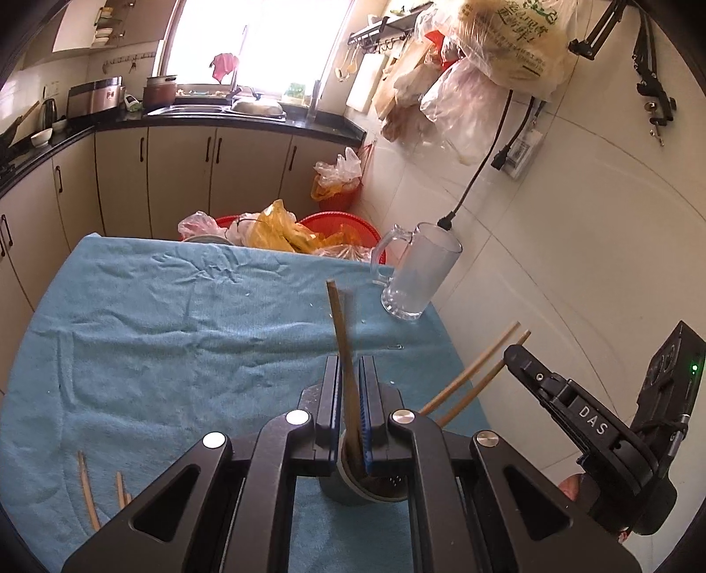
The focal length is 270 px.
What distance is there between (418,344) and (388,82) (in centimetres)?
93.7

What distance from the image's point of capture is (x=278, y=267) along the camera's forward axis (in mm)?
442

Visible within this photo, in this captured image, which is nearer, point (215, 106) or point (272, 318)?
point (272, 318)

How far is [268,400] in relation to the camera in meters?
0.279

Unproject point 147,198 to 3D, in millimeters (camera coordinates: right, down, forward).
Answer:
(-1070, -502, 1069)

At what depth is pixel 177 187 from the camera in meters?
1.092

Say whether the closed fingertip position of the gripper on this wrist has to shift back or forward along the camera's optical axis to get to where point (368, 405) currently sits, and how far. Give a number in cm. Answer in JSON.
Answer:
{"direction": "back", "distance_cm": 4.5}

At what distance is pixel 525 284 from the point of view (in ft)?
1.388

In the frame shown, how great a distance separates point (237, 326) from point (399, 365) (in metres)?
0.232

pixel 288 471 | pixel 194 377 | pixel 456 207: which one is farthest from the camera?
pixel 456 207

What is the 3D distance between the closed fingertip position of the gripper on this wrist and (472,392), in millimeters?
117

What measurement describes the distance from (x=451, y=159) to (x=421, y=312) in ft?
1.435

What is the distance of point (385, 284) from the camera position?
50.5 cm

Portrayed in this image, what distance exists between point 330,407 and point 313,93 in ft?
5.942

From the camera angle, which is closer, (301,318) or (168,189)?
(301,318)

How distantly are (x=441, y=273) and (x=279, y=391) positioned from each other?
0.282m

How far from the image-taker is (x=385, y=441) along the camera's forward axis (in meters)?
0.071

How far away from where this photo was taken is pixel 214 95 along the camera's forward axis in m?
1.205

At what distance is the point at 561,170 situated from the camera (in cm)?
33.4

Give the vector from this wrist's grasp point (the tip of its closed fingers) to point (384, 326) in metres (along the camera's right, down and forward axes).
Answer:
(0.054, 0.017, 0.294)

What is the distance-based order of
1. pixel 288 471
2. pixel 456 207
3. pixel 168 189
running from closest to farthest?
pixel 288 471
pixel 456 207
pixel 168 189

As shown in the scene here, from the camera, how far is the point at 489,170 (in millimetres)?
498

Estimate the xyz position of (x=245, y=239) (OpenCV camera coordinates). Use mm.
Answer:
(-301, -157, 727)

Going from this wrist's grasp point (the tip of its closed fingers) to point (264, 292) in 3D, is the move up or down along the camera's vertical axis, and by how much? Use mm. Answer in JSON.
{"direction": "up", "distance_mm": 37}

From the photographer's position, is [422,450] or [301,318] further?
[301,318]

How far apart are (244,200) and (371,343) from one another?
1182 mm

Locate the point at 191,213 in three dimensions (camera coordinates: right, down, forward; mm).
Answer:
(-845, -429, 1219)
